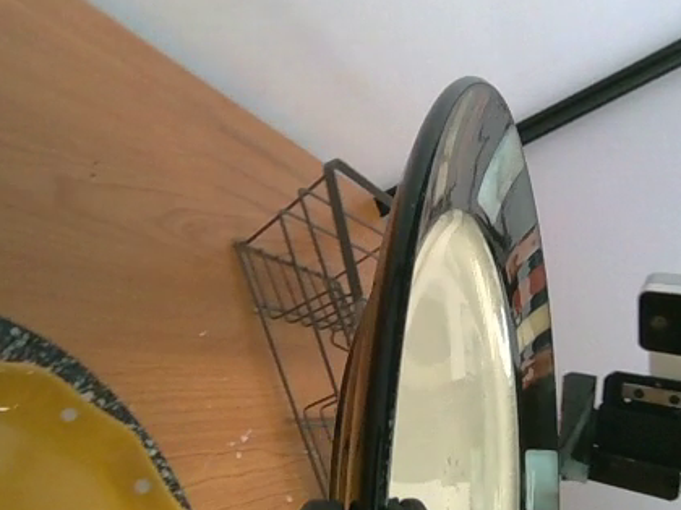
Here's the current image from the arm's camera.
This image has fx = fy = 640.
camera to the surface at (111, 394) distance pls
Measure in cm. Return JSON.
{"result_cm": 32.2}
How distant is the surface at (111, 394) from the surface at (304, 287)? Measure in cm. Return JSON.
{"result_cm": 33.6}
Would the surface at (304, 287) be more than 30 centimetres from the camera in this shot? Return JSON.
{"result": true}
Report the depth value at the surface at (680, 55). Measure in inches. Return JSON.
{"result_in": 36.8}
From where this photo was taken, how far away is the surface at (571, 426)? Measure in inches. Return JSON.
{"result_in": 13.5}
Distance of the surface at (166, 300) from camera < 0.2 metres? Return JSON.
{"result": false}
